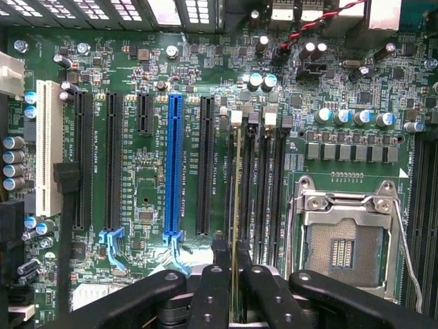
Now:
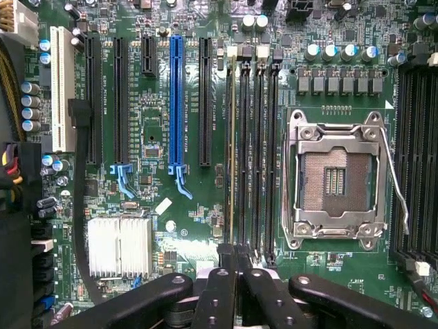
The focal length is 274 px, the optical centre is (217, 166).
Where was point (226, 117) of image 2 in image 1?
[228, 181]
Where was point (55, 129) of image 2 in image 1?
[39, 191]
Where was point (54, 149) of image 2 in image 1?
[37, 213]
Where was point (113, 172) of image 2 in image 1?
[102, 241]
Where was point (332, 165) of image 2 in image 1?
[340, 236]
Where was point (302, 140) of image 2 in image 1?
[309, 210]
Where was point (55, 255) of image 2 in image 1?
[37, 321]
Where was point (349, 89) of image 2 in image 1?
[362, 157]
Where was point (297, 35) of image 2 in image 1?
[307, 95]
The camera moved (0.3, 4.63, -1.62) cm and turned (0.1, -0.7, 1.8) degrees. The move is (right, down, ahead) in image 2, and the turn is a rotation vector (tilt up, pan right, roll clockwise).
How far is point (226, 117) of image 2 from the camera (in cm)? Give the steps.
In image 1: (228, 181)
Lens distortion: small
Corrected for the turn = (228, 181) rotated by (-0.1, 0.7, -1.8) degrees = (232, 181)
Disparity in y = 181 - 117 = 64 px
Pixels from centre = 181 - 166 = 15 px
Depth = (focal length * move down - pixels from centre * move ahead) / disparity = (274 * 4.63 - 15 * (-1.62)) / 64 = (1268.62 - (-24.3)) / 64 = 1292.92 / 64 = 20.2 cm
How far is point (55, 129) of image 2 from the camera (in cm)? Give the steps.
In image 1: (39, 191)
Lens distortion: small
Corrected for the turn = (39, 191) rotated by (-0.1, 0.7, -1.8) degrees = (45, 197)
Disparity in y = 197 - 129 = 68 px
Pixels from centre = 197 - 166 = 31 px
Depth = (focal length * move down - pixels from centre * move ahead) / disparity = (274 * 4.63 - 31 * (-1.62)) / 68 = (1268.62 - (-50.22)) / 68 = 1318.84 / 68 = 19.4 cm
